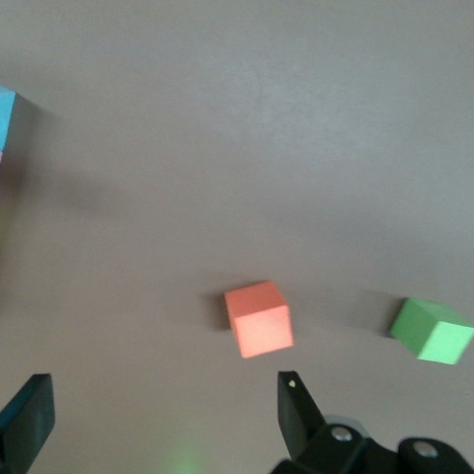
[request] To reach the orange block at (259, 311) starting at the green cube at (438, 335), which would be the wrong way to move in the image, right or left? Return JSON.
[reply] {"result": "right"}
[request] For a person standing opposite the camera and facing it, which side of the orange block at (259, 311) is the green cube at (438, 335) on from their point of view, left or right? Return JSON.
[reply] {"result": "left"}
